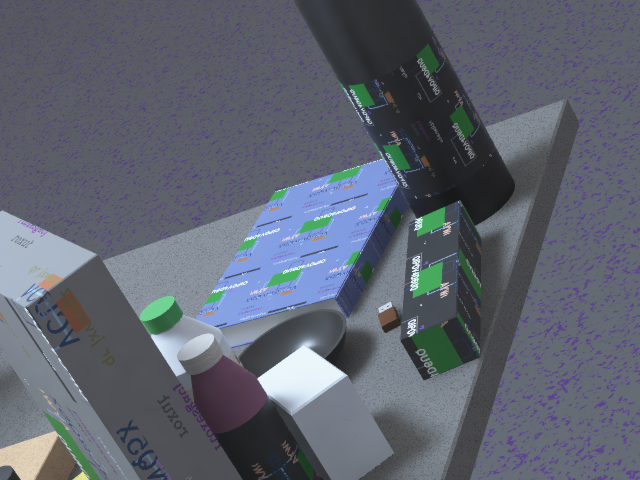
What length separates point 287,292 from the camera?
6.004 ft

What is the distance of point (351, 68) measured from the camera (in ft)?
5.77

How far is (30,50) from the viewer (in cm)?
606.0

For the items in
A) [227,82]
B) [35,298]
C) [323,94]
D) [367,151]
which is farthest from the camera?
[227,82]

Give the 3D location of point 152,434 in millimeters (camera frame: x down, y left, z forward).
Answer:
(124, 107, 1384)

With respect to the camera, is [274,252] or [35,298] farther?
[274,252]

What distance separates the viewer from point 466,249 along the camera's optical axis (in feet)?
5.64

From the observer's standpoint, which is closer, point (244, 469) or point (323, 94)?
point (244, 469)

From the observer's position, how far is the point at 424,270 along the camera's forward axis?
169.2 centimetres

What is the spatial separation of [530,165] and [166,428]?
0.58 metres

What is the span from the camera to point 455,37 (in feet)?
14.76

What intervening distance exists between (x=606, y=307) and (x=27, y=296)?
1.99 meters

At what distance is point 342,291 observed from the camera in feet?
5.86

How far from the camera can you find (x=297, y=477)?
1.55 metres

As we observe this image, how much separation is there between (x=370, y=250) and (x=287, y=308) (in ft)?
0.30

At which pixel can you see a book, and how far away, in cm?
(307, 252), 187.9 cm

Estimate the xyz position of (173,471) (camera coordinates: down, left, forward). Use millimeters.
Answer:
(149, 94, 1395)

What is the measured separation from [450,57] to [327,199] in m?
2.50

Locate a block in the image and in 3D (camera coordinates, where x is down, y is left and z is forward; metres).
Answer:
(326,416), at (0.124, -0.005, 1.532)
